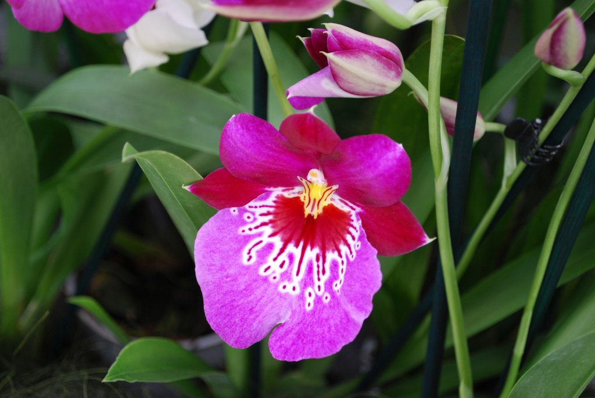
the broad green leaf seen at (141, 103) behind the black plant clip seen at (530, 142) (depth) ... 9 cm
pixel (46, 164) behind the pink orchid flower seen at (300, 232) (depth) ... 17 cm
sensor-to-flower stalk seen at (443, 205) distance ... 28 cm
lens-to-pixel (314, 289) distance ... 28 cm
